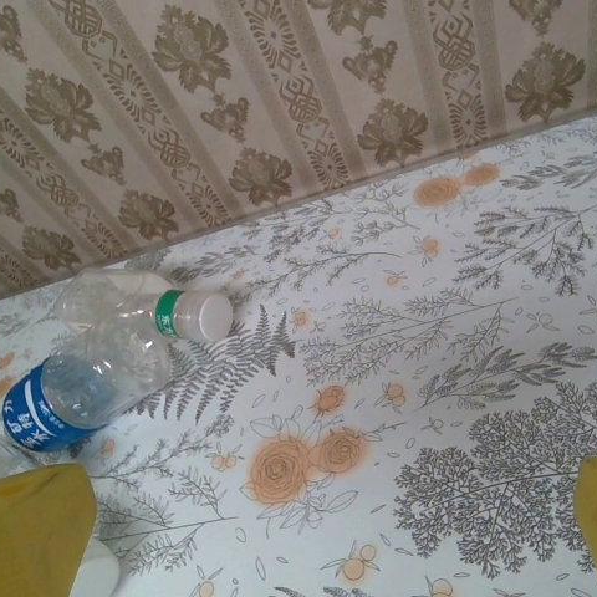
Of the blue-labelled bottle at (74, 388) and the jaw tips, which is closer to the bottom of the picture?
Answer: The jaw tips
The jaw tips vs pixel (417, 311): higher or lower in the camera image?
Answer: Lower
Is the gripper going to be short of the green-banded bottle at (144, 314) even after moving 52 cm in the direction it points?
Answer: No
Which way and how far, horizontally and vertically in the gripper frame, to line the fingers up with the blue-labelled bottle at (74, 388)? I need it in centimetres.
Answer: 17.7 cm to the left, 12.8 cm down
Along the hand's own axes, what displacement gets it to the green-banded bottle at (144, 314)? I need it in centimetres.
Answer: 14.4 cm to the left, 10.2 cm down, 27.4 cm forward
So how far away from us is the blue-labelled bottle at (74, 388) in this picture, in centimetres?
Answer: 33.7 cm
